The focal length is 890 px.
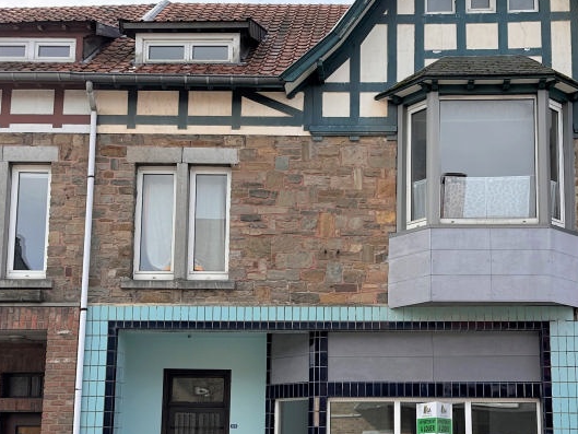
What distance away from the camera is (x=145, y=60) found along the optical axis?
14.5m

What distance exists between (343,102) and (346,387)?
4256 mm

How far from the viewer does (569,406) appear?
11.9 m

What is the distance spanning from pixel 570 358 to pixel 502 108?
3.67 m

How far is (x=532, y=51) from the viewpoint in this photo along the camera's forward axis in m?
13.4

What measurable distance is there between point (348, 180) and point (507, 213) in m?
2.40

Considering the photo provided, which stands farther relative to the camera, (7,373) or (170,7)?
(170,7)

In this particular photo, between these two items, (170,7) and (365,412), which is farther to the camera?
(170,7)

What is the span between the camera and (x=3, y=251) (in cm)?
1338

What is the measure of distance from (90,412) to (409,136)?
6100 millimetres

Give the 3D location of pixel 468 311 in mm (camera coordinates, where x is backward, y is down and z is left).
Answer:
(-12339, 1323, -2536)

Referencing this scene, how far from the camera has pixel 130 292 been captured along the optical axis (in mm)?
13082

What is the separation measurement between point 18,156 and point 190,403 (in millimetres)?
4537

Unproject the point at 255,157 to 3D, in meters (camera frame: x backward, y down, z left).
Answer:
(-13.45, -0.86, 0.49)

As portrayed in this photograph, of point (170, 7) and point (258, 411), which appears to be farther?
point (170, 7)

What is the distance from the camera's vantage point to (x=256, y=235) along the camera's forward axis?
1313cm

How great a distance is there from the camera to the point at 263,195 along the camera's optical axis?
523 inches

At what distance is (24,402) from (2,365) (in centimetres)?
70

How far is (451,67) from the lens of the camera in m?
12.8

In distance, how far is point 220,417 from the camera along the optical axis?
13.8 m

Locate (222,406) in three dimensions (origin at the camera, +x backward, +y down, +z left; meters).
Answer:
(-13.89, 2.98, 1.05)
